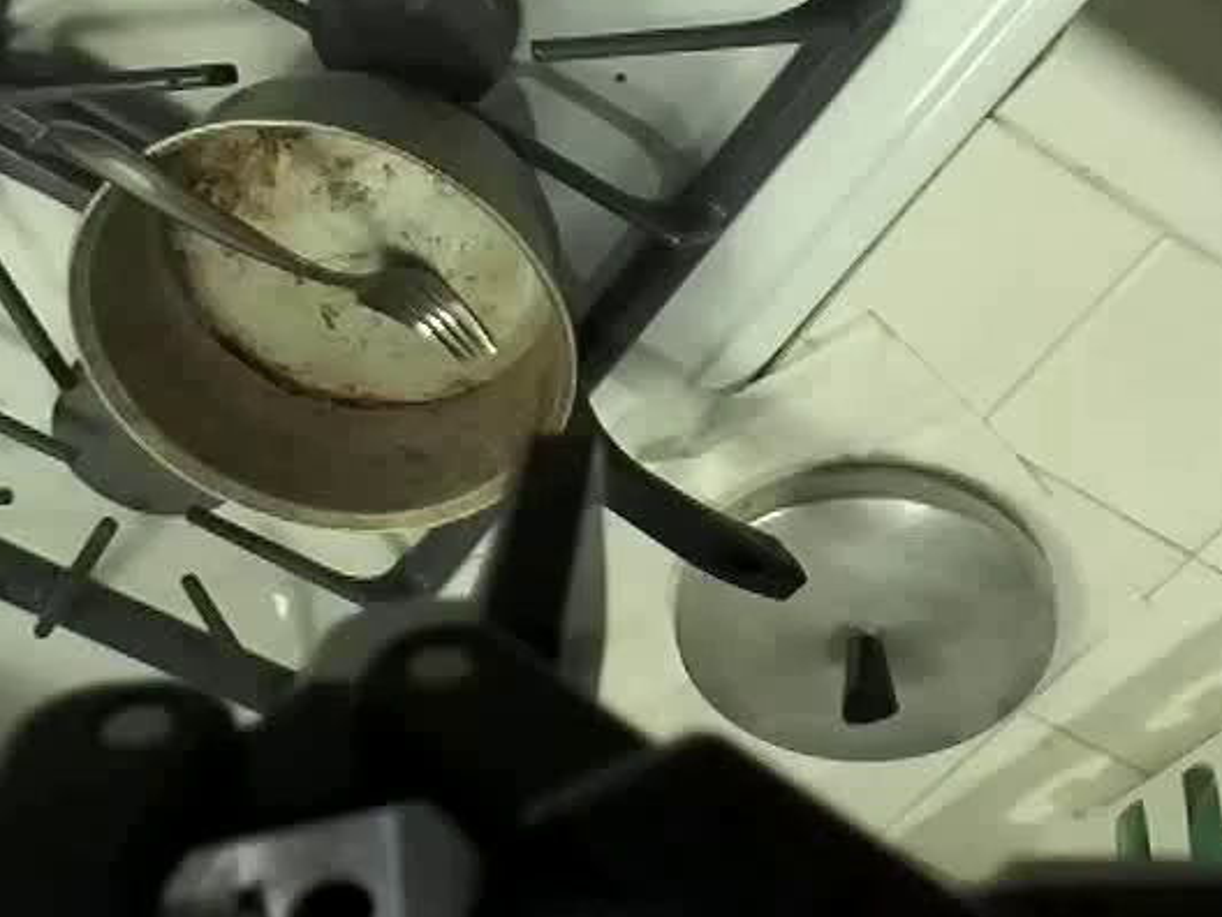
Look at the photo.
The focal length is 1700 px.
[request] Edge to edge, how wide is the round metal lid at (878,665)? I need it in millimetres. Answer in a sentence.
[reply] The width across the round metal lid at (878,665) works out to 151 millimetres.
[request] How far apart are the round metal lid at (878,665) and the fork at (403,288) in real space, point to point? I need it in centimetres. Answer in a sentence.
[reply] Measured in 3D, the distance from the round metal lid at (878,665) to the fork at (403,288) is 24.1 centimetres.
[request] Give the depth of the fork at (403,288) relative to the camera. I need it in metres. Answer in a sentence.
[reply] The range from the camera to the fork at (403,288) is 0.587 metres.
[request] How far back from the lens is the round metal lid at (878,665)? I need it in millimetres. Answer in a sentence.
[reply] The camera is separated from the round metal lid at (878,665) by 670 millimetres.
